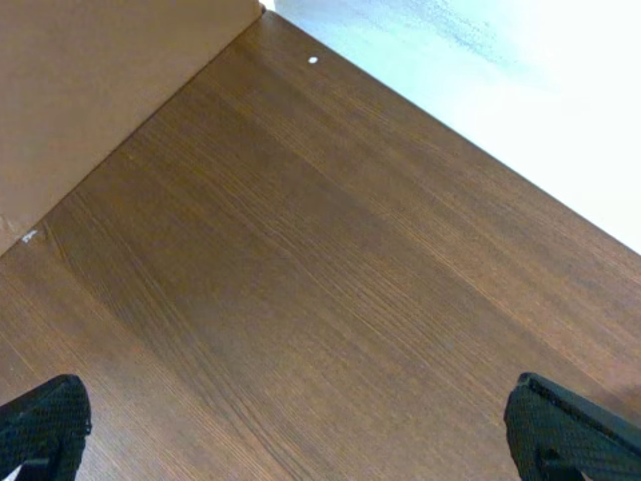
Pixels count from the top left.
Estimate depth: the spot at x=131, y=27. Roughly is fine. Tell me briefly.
Roughly 0.45m.
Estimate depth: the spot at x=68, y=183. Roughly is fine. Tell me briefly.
Roughly 0.50m.
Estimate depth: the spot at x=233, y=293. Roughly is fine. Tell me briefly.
Roughly 0.47m.
